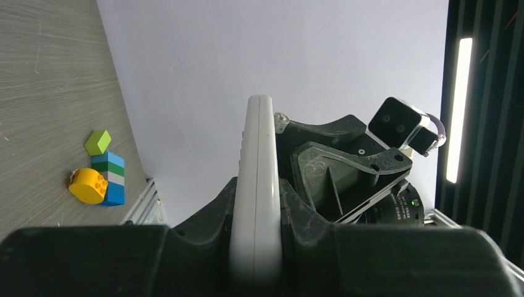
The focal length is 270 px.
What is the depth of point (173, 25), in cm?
68.4
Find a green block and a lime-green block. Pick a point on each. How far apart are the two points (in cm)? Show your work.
Green block: pixel (104, 166), depth ~ 50.3 cm
Lime-green block: pixel (97, 143), depth ~ 49.5 cm
Difference in the image plane ~ 4.4 cm
Depth difference = 50.3 - 49.5 = 0.8 cm
Distance = sqrt(difference in the image plane**2 + depth difference**2) = sqrt(4.4**2 + 0.8**2) = 4.5 cm
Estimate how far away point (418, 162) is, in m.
0.890
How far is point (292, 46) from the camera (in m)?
0.737
